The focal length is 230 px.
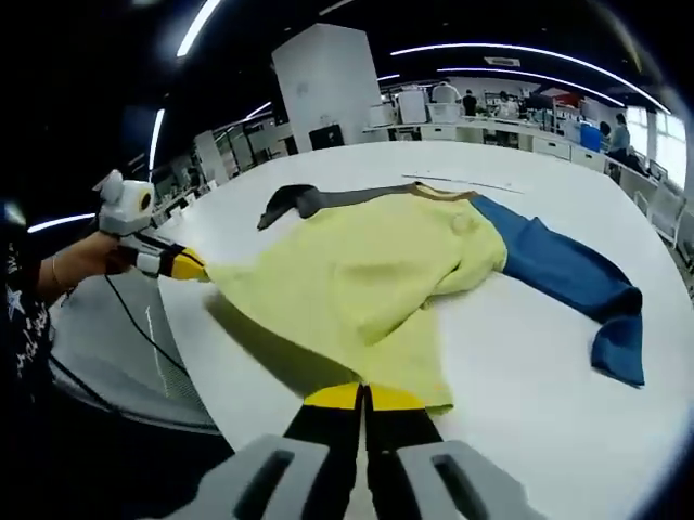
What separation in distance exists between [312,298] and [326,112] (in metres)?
2.866

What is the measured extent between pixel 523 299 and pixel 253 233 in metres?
0.472

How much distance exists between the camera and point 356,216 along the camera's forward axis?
0.371 m

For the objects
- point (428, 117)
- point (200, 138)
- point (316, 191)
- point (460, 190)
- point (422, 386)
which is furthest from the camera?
point (200, 138)

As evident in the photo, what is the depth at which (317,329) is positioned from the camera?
193 mm

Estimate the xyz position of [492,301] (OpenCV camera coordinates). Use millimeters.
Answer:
(128, 22, 191)

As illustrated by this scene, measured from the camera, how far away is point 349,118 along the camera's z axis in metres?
2.361

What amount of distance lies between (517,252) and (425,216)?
0.150 metres

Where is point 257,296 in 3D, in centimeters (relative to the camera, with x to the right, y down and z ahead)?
(-11.7, 2.1, 24.7)

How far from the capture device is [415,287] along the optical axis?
0.703 ft

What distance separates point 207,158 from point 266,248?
6.105m

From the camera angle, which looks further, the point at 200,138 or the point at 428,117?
the point at 200,138

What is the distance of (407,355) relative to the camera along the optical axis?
15.8cm

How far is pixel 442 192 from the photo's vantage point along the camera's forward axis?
394 millimetres

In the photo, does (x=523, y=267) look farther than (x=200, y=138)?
No

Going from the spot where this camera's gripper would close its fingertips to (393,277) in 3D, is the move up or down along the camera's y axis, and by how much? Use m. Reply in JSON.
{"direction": "up", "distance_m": 0.056}

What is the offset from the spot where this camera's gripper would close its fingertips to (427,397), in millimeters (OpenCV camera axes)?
(34, 23, 3)

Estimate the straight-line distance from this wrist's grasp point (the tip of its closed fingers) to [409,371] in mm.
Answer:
33

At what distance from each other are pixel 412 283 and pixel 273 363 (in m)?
0.153

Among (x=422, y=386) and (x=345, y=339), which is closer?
(x=422, y=386)

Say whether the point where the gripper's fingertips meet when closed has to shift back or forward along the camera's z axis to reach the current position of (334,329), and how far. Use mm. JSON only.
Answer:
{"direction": "forward", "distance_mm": 60}

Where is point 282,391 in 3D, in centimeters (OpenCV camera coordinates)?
(-6.3, 9.4, 16.5)

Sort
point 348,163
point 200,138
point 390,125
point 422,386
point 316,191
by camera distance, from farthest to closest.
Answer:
point 200,138
point 390,125
point 348,163
point 316,191
point 422,386

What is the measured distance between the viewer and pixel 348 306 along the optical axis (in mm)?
216

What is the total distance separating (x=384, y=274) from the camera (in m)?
0.239

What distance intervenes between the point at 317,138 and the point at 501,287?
2.837m

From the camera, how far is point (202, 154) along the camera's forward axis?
4.113m
